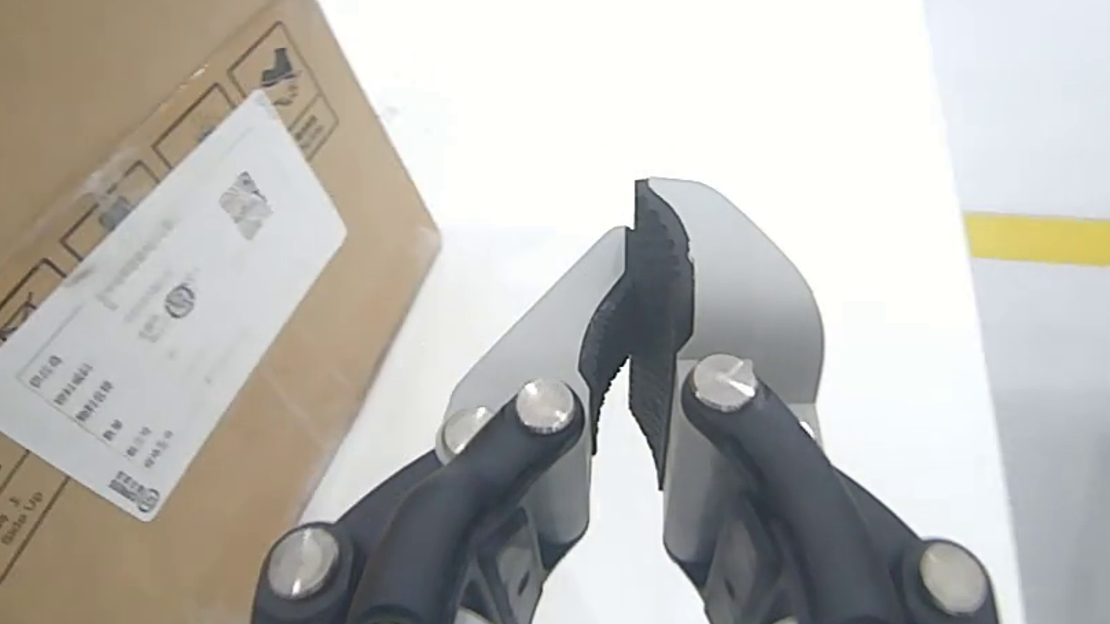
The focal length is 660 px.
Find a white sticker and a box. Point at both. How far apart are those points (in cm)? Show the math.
White sticker: at (132, 360), depth: about 20.2 cm
Box: at (83, 123), depth: about 18.2 cm
Difference across the image: about 7.1 cm
Depth difference = 20.2 - 18.2 = 2.0 cm
Distance = sqrt(difference across the image^2 + depth difference^2) = sqrt(7.1^2 + 2.0^2) = 7.4 cm
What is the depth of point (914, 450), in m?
0.262
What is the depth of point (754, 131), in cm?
40.1
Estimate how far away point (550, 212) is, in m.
0.383
